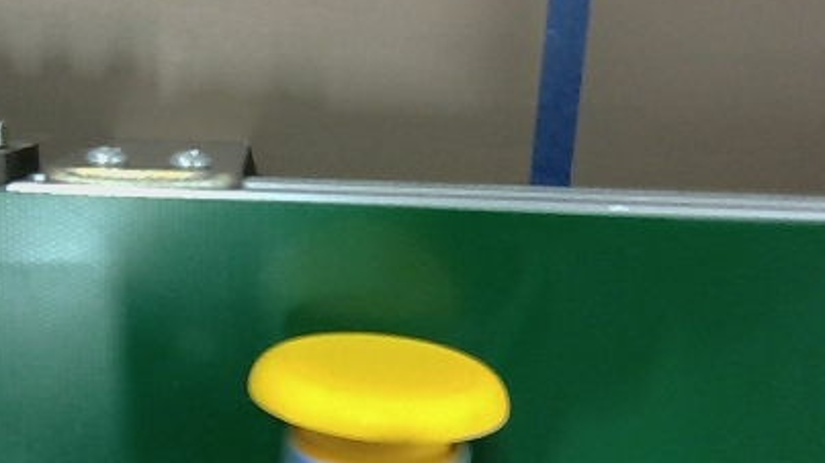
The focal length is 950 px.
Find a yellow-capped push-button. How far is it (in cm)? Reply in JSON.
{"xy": [373, 398], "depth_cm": 14.3}
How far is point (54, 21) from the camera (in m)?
0.224
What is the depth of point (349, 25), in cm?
22.5
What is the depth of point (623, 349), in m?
0.167
